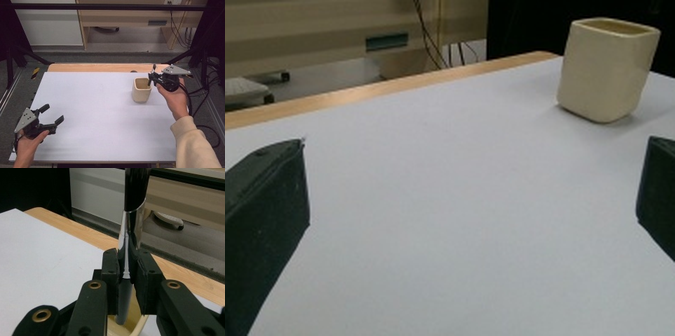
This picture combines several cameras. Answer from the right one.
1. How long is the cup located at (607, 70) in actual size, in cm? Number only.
13.2
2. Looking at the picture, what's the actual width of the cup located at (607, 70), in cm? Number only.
9.4
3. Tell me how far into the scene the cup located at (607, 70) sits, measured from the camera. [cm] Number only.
40.8
